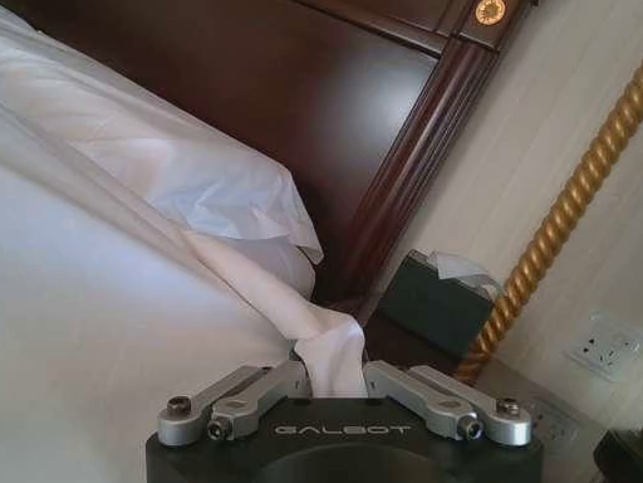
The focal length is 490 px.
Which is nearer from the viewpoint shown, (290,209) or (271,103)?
(290,209)

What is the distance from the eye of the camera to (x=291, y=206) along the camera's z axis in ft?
2.720

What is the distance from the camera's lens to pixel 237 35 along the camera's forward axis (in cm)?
98.3

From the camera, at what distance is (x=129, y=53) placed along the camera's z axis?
3.543 ft

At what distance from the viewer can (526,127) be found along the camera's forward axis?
85.0 centimetres

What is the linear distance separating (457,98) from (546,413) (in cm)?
52.6

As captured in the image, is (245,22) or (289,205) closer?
(289,205)

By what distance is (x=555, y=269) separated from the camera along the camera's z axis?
0.824 m

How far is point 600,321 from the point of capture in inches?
31.34

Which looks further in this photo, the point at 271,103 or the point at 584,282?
the point at 271,103

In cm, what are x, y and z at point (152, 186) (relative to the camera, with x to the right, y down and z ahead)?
(-19.5, -6.3, 55.9)

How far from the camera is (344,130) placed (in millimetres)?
905

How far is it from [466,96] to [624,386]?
521 millimetres

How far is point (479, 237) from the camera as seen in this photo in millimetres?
877

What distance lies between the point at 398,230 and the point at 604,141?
34.6 centimetres

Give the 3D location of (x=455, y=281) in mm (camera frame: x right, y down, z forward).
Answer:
(164, 49, 615)

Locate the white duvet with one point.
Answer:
(325, 346)

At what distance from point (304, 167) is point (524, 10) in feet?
1.460
